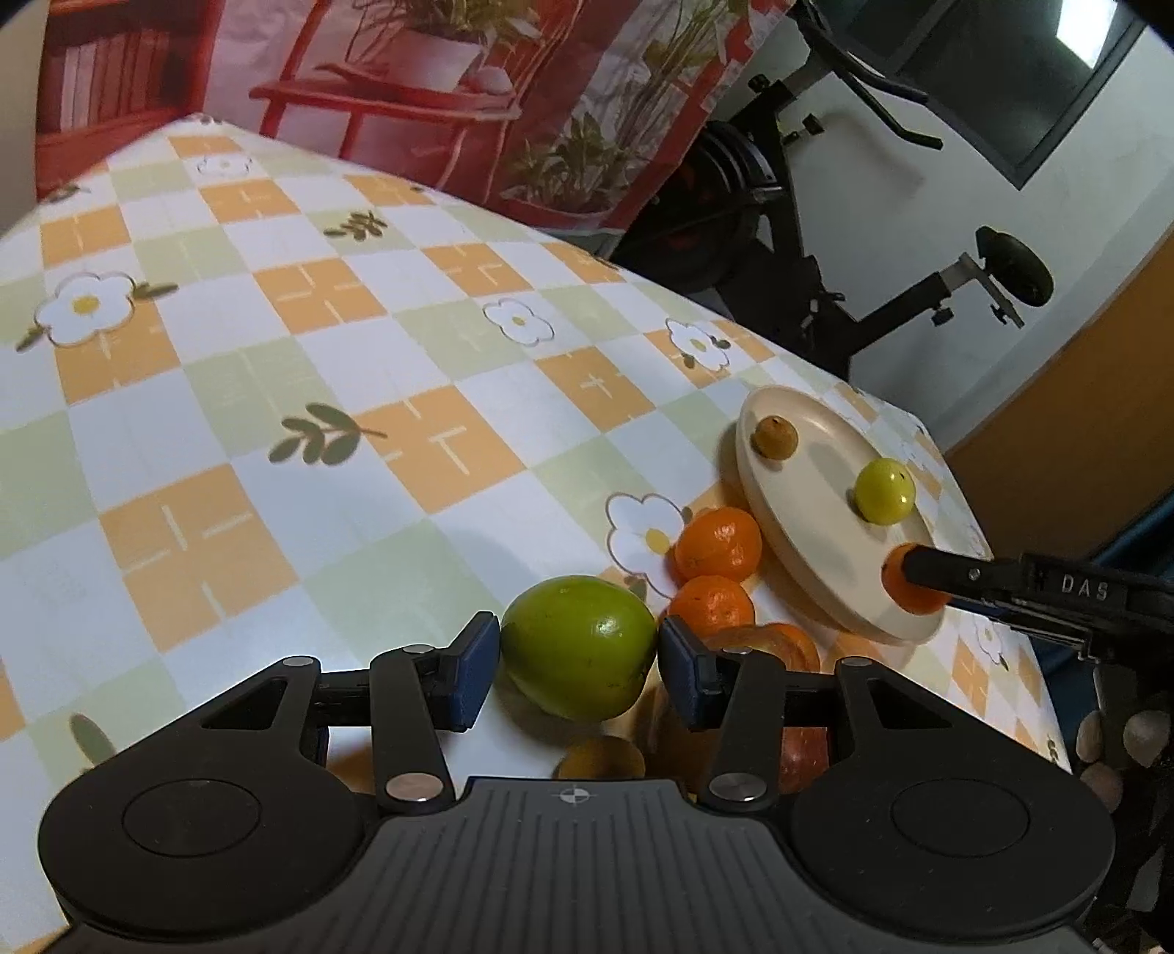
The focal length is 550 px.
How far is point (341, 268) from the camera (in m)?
0.262
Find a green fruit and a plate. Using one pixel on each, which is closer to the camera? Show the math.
Green fruit: at (579, 646), depth ≈ 14.0 cm
Plate: at (807, 514), depth ≈ 32.3 cm
Comparison: 14.0 < 32.3
Closer to the camera: green fruit
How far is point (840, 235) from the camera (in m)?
1.251
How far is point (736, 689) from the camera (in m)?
0.089
